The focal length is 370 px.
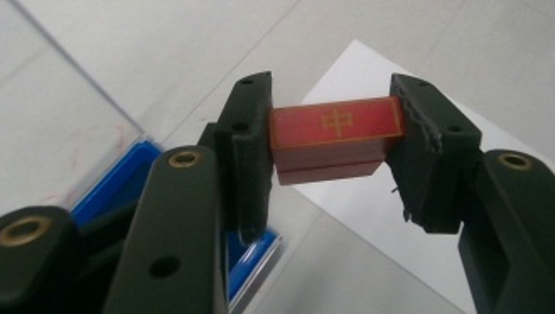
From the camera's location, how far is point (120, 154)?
20.0 centimetres

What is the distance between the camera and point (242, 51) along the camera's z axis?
0.735 feet

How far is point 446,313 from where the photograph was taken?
173 mm

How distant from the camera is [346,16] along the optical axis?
0.773 ft

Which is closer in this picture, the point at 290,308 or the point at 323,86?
the point at 290,308

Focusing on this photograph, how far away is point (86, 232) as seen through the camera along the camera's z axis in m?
0.075

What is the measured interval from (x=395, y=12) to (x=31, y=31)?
230 mm

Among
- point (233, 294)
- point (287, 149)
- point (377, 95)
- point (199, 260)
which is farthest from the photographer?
point (377, 95)

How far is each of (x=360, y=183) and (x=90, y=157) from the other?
0.471 feet

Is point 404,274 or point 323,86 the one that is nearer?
point 404,274

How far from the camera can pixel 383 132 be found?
0.097m

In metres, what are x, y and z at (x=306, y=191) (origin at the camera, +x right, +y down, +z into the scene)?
(0.015, 0.018, 0.194)

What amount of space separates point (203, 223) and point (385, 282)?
142mm

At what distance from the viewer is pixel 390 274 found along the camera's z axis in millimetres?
179

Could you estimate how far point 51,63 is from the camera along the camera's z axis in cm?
21.9

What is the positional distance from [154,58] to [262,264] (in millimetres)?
137

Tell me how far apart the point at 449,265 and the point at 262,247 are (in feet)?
0.312

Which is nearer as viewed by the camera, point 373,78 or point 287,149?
point 287,149

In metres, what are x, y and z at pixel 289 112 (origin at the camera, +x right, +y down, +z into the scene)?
(0.003, -0.012, 0.098)

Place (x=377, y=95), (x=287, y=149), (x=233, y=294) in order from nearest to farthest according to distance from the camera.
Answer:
1. (x=287, y=149)
2. (x=233, y=294)
3. (x=377, y=95)

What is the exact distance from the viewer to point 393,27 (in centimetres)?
23.3

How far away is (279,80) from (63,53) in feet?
0.423

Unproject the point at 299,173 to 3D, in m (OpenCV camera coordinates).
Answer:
(0.007, 0.005, 0.112)
